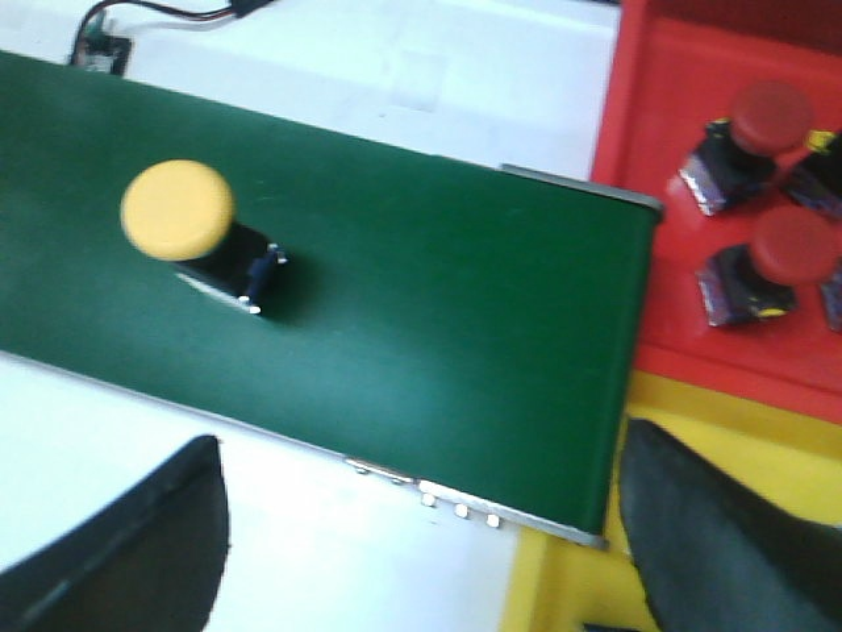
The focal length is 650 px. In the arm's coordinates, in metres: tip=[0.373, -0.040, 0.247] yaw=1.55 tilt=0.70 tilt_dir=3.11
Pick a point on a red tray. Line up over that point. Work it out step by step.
Red tray: pixel (674, 263)
Going straight down, the gripper lands at: (428, 514)
Error right in the image ≈ 0.142 m
Error up in the image ≈ 0.134 m
Image right, in the arm's axes = (cos(yaw), sin(yaw)) = (cos(1.55), sin(1.55)) = (0.021, 1.000)
Image up, in the arm's axes = (-sin(yaw), cos(yaw)) = (-1.000, 0.021)
Move = error right × image right + error up × image up = 0.142 × (0.021, 1.000) + 0.134 × (-1.000, 0.021) = (-0.131, 0.145) m
Goal = tip + move = (0.373, -0.040) + (-0.131, 0.145) = (0.242, 0.105) m
Distance to move = √((-0.131)² + 0.145²) = 0.195 m
Lined up before moving (within 0.02 m)? 0.195 ≥ 0.02, so no
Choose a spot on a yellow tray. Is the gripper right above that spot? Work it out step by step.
Yellow tray: pixel (592, 579)
Going straight down, the gripper lands at: (428, 514)
Error right in the image ≈ 0.081 m
Error up in the image ≈ -0.031 m
Image right, in the arm's axes = (cos(yaw), sin(yaw)) = (cos(1.55), sin(1.55)) = (0.021, 1.000)
Image up, in the arm's axes = (-sin(yaw), cos(yaw)) = (-1.000, 0.021)
Move = error right × image right + error up × image up = 0.081 × (0.021, 1.000) + (-0.031) × (-1.000, 0.021) = (0.033, 0.080) m
Goal = tip + move = (0.373, -0.040) + (0.033, 0.080) = (0.406, 0.040) m
Distance to move = √(0.033² + 0.080²) = 0.087 m
Lined up (within 0.02 m)? 0.087 ≥ 0.02, so no
